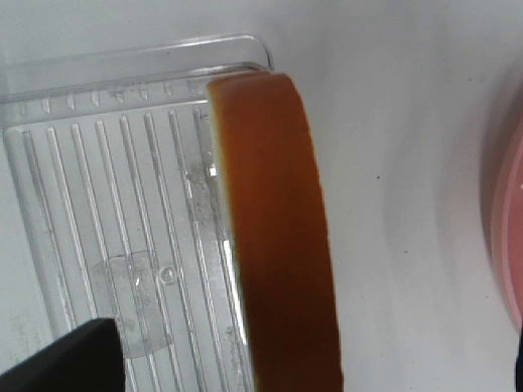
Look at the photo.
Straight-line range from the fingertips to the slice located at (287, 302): 0.022 metres.
